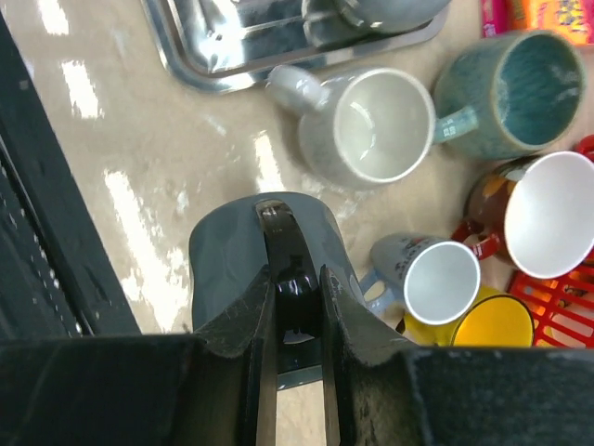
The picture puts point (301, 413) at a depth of 37.7 cm.
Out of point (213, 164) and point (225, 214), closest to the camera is point (225, 214).
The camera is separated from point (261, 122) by 31.6 cm.
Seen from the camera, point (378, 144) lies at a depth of 32.7 cm.
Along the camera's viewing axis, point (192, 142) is 30.4 cm out.
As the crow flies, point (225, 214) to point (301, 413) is 28.5 cm.
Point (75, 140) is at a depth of 28.2 cm.
